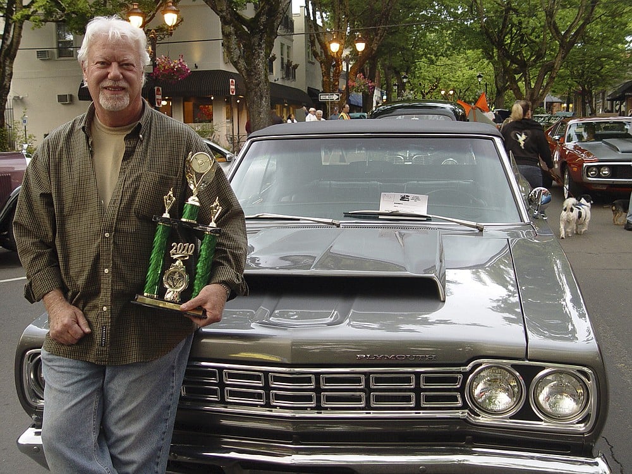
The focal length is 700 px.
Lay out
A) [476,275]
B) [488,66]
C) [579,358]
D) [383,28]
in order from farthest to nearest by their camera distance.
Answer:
1. [488,66]
2. [383,28]
3. [476,275]
4. [579,358]

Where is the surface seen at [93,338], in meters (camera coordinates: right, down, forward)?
(-0.69, 0.32, 2.19)

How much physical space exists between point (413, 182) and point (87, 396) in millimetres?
2266

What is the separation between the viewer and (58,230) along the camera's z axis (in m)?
2.27

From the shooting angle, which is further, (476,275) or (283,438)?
(476,275)

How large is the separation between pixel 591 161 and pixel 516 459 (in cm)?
1197

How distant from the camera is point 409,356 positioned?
2256 mm

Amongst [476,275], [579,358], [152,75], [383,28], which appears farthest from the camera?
[383,28]

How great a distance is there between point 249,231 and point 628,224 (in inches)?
372

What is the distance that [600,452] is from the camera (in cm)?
234

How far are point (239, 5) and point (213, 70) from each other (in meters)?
7.98

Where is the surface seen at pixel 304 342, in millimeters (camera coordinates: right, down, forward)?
(-38, 342, 2277)

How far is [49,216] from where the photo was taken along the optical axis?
89.9 inches

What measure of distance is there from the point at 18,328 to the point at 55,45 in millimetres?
29722

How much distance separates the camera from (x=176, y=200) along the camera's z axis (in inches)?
89.5

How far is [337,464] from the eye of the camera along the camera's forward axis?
2.24 m

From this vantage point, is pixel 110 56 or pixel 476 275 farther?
pixel 476 275

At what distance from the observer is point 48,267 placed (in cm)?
226

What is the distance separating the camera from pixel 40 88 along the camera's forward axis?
33.4m

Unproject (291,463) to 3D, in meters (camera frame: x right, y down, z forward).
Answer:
(-0.08, 0.73, 2.26)

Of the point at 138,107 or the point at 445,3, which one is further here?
the point at 445,3

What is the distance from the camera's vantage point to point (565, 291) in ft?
8.90

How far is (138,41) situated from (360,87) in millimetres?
32134
